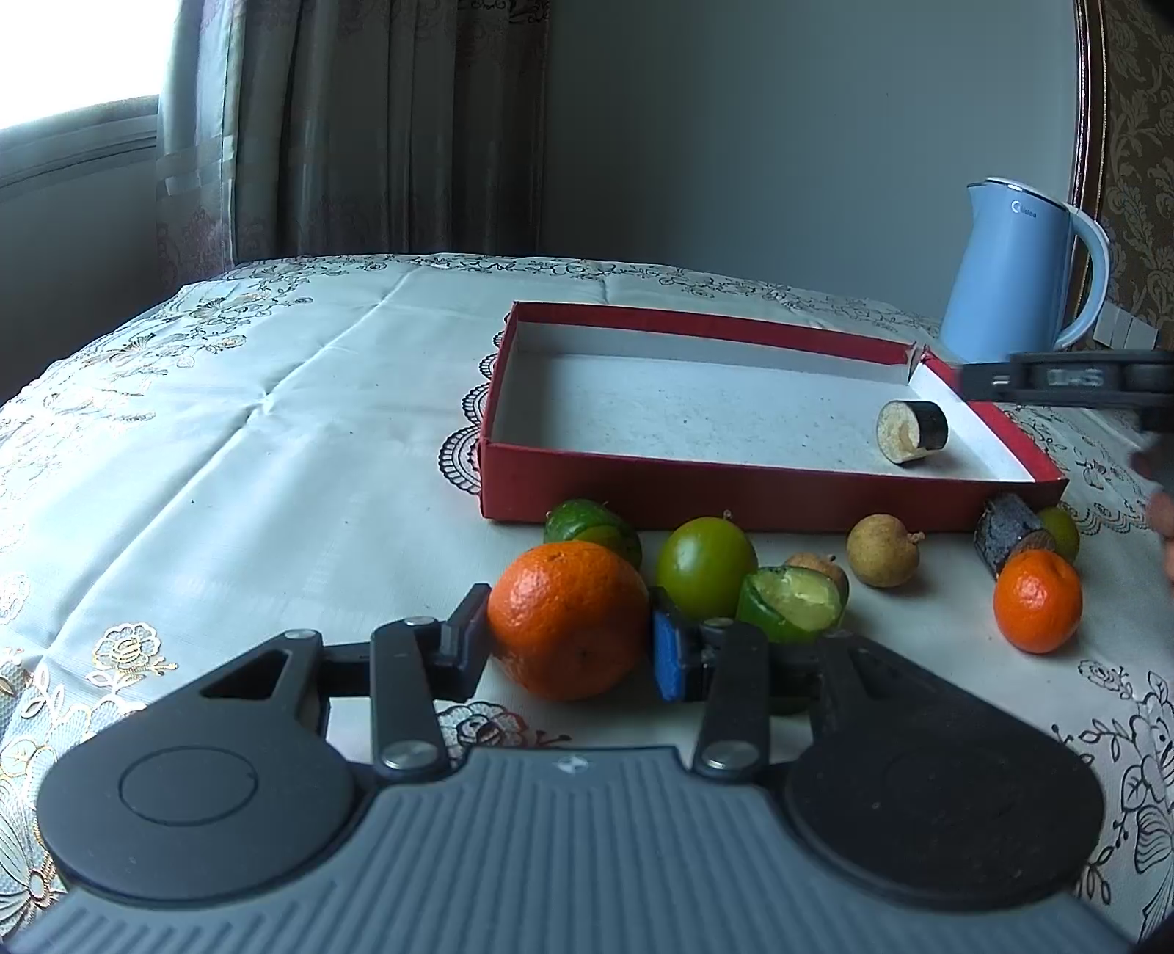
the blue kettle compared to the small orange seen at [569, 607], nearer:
The small orange
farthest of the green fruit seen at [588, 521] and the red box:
The red box
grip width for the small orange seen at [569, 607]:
39 millimetres
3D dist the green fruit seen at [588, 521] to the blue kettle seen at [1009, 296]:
598 millimetres
